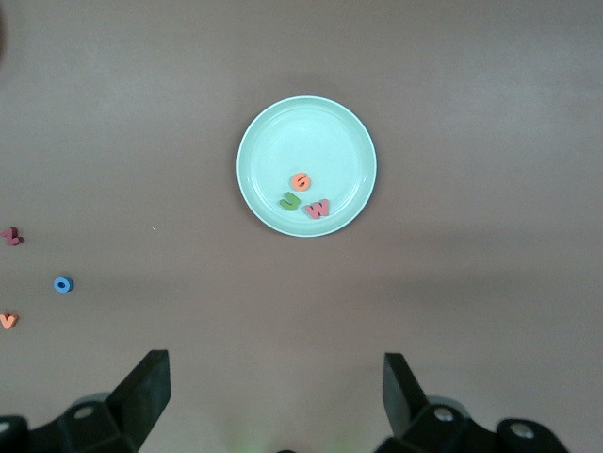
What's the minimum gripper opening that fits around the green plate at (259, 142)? 0.199 m
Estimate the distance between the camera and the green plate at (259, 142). 0.523 m
